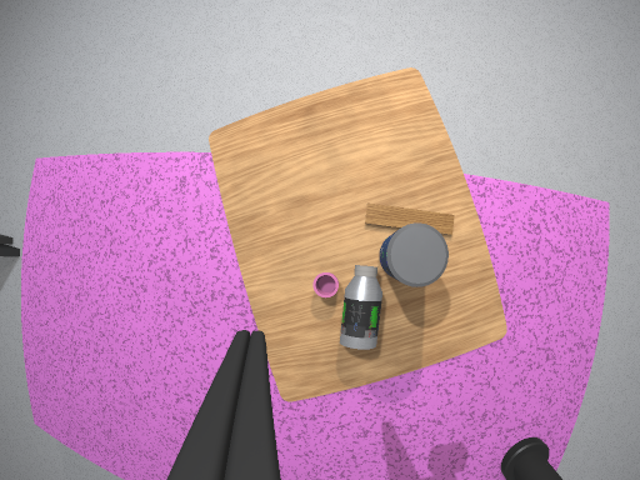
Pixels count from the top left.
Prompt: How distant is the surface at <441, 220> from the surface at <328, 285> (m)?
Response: 0.182 meters

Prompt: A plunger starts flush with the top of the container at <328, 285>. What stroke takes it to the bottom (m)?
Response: 0.021 meters

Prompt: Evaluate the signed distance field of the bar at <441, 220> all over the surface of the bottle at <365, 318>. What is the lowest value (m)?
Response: 0.057 meters

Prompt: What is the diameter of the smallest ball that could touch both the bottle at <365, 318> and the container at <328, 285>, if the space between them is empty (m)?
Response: 0.009 meters

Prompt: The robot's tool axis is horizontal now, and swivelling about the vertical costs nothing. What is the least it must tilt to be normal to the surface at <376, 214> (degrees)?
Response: 90 deg

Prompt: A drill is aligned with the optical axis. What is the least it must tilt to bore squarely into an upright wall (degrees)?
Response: 83 deg

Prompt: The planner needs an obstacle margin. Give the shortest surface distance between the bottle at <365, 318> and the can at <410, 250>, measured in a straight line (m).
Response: 0.006 meters

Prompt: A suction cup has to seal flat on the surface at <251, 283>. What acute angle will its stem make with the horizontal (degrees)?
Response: 89 deg

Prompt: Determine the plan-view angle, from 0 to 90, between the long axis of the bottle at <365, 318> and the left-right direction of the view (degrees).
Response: 85 deg

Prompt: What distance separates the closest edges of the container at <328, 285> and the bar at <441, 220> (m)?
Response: 0.082 meters

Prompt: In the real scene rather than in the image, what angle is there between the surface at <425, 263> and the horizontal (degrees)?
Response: 0 deg

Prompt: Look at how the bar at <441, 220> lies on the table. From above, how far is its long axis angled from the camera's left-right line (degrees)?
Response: 8 deg

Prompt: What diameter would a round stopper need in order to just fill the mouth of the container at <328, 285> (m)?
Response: 0.027 meters

